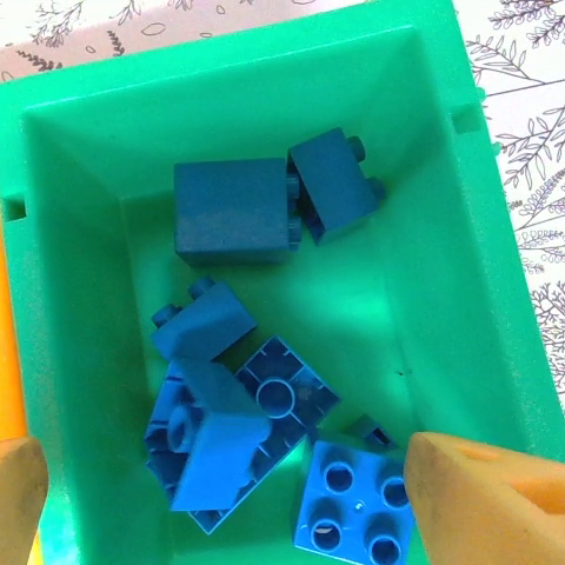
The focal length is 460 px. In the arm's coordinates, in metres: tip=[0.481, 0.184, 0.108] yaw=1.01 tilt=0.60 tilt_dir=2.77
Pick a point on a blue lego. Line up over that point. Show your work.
Blue lego: at (207, 429)
Where the gripper would land: (241, 426)
Error right in the image ≈ -0.009 m
Error up in the image ≈ 0.001 m
Image right, in the arm's axes = (cos(yaw), sin(yaw)) = (cos(1.01), sin(1.01)) = (0.532, 0.847)
Image up, in the arm's axes = (-sin(yaw), cos(yaw)) = (-0.847, 0.532)
Move = error right × image right + error up × image up = -0.009 × (0.532, 0.847) + 0.001 × (-0.847, 0.532) = (-0.006, -0.007) m
New position = tip + move = (0.481, 0.184) + (-0.006, -0.007) = (0.475, 0.177) m
Distance to move = √((-0.006)² + (-0.007)²) = 0.009 m
Lined up to begin with (within 0.02 m)? 0.009 < 0.02, so yes
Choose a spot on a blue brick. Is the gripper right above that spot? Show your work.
Blue brick: at (236, 217)
Where the gripper would land: (241, 426)
Error right in the image ≈ -0.001 m
Error up in the image ≈ 0.066 m
Image right, in the arm's axes = (cos(yaw), sin(yaw)) = (cos(1.01), sin(1.01)) = (0.532, 0.847)
Image up, in the arm's axes = (-sin(yaw), cos(yaw)) = (-0.847, 0.532)
Move = error right × image right + error up × image up = -0.001 × (0.532, 0.847) + 0.066 × (-0.847, 0.532) = (-0.056, 0.034) m
New position = tip + move = (0.481, 0.184) + (-0.056, 0.034) = (0.425, 0.218) m
Distance to move = √((-0.056)² + 0.034²) = 0.066 m
Lined up (within 0.02 m)? 0.066 ≥ 0.02, so no
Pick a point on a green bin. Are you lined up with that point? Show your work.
Green bin: at (409, 312)
Where the gripper would land: (241, 426)
Error right in the image ≈ 0.056 m
Error up in the image ≈ 0.033 m
Image right, in the arm's axes = (cos(yaw), sin(yaw)) = (cos(1.01), sin(1.01)) = (0.532, 0.847)
Image up, in the arm's axes = (-sin(yaw), cos(yaw)) = (-0.847, 0.532)
Move = error right × image right + error up × image up = 0.056 × (0.532, 0.847) + 0.033 × (-0.847, 0.532) = (0.002, 0.065) m
New position = tip + move = (0.481, 0.184) + (0.002, 0.065) = (0.483, 0.249) m
Distance to move = √(0.002² + 0.065²) = 0.065 m
Lined up (within 0.02 m)? 0.065 ≥ 0.02, so no
